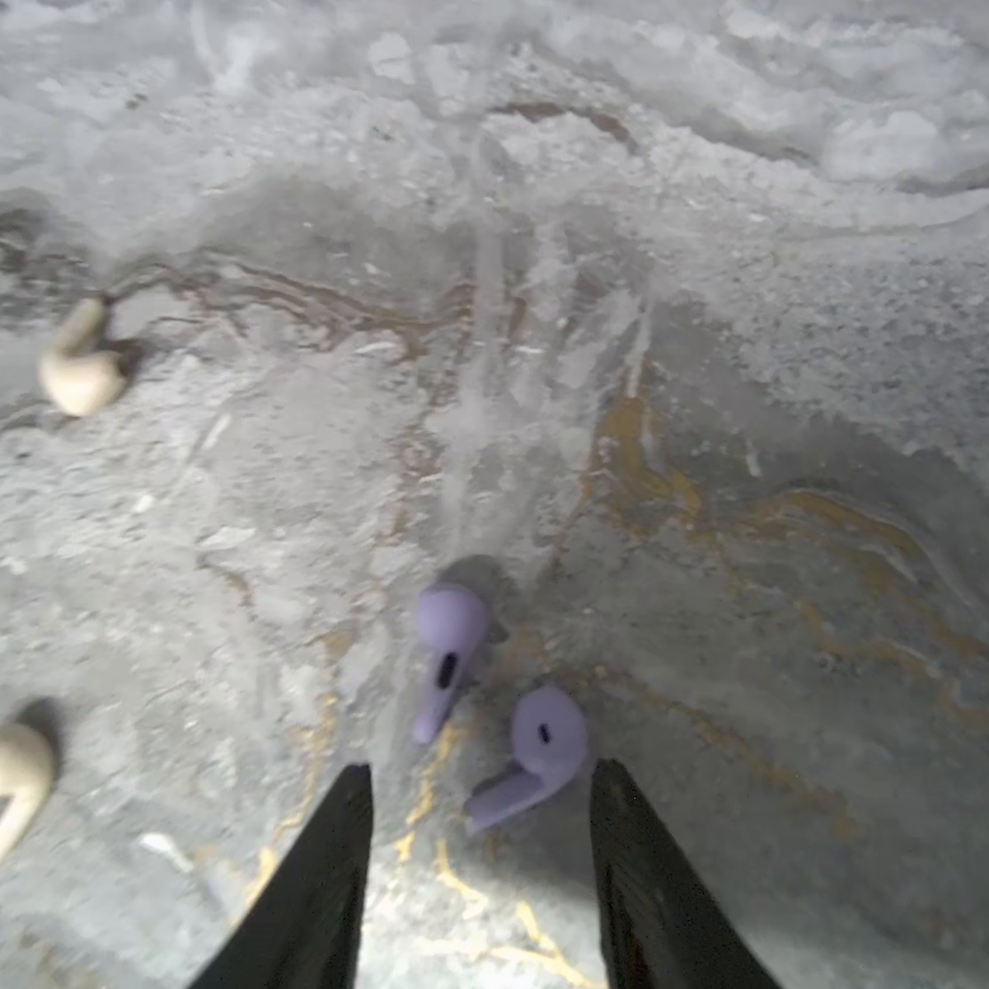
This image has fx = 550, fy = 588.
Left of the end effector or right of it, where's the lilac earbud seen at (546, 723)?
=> Right.
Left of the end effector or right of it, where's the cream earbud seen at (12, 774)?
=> Left.
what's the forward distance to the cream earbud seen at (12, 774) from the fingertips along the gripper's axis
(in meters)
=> About 0.026 meters.
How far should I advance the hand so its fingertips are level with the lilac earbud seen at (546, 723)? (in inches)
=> About 0.8 inches.
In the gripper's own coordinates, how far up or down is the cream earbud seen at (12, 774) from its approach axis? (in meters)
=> Down 0.030 meters.
